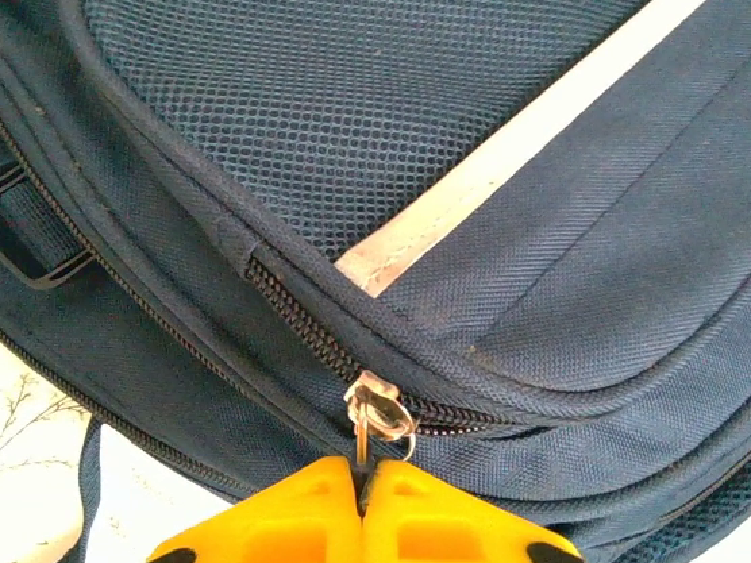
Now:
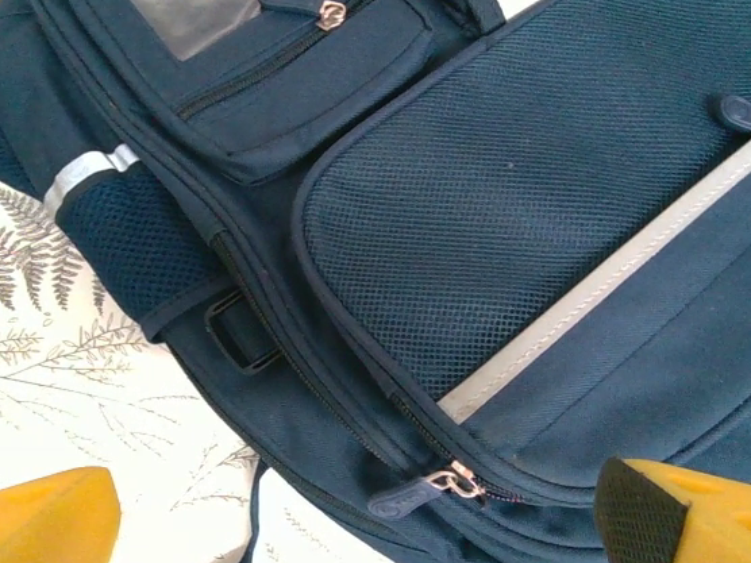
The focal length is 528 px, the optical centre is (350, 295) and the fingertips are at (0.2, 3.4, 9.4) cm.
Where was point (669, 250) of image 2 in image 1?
[647, 65]
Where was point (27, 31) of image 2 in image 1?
out of view
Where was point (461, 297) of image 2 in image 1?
[362, 107]
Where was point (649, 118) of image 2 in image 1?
out of view
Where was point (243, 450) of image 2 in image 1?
[67, 399]
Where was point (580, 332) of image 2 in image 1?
[545, 164]
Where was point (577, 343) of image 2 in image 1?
[543, 179]
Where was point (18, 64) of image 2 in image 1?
out of view
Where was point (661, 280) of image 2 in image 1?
[643, 100]
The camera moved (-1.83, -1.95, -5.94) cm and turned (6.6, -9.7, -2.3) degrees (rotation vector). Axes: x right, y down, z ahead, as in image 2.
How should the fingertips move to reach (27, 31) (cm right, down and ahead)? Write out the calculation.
In image 1: out of view, so can't triangulate
Estimated depth ≈ 22.7 cm
Right of the camera ≈ -14.1 cm
Down from the camera ≈ -11.5 cm
Offset = (right, down, depth) - fingertips = (-14.1, -11.5, 22.7) - (0.2, 3.4, 9.4) = (-14.3, -14.9, 13.3) cm
Between the fingers? no
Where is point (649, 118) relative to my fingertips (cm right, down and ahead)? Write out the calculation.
In image 1: out of view, so can't triangulate
Estimated depth ≈ 21.2 cm
Right of the camera = (x - centre x) * depth / focal length = (649 - 350) * 21.2 / 528 = 12.0 cm
Down from the camera = (y - centre y) * depth / focal length = (118 - 295) * 21.2 / 528 = -7.1 cm
Offset = (right, down, depth) - fingertips = (12.0, -7.1, 21.2) - (0.2, 3.4, 9.4) = (11.8, -10.5, 11.8) cm
Between the fingers? no
